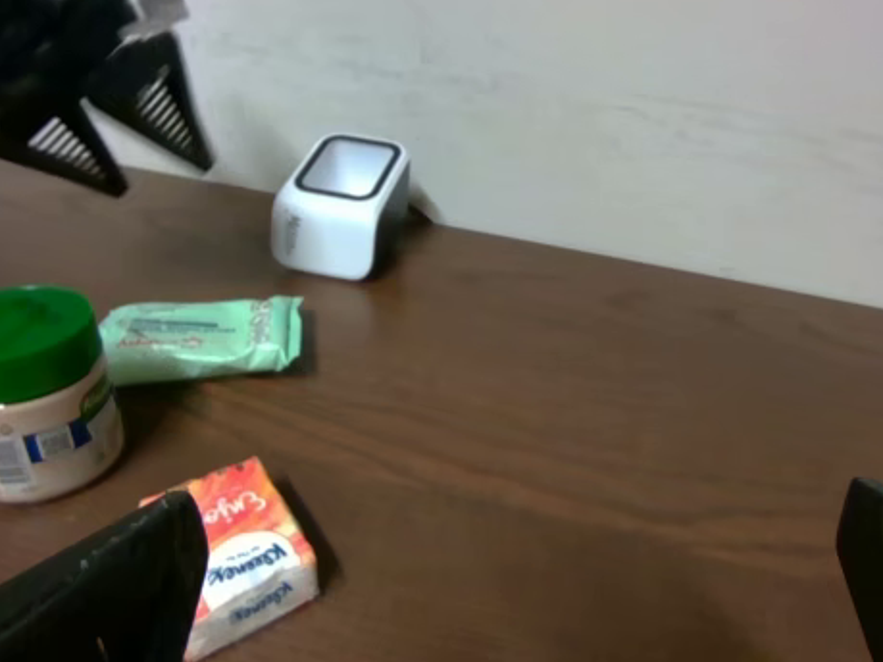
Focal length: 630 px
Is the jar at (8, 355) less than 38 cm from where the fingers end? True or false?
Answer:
True
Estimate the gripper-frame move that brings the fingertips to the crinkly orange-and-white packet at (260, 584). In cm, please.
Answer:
left 9.7 / down 12.0 / forward 9.9
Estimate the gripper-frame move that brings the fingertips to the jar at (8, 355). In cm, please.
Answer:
left 20.5 / down 4.7 / forward 14.7
